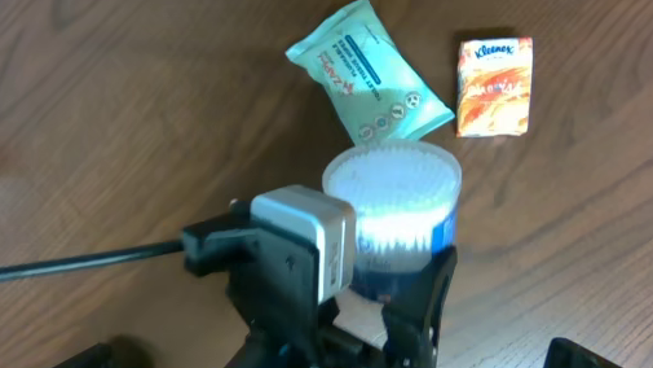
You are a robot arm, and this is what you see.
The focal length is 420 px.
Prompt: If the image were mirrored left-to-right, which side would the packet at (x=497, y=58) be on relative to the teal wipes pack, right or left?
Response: Left.

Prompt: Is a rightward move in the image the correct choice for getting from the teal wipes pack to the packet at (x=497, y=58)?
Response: Yes.

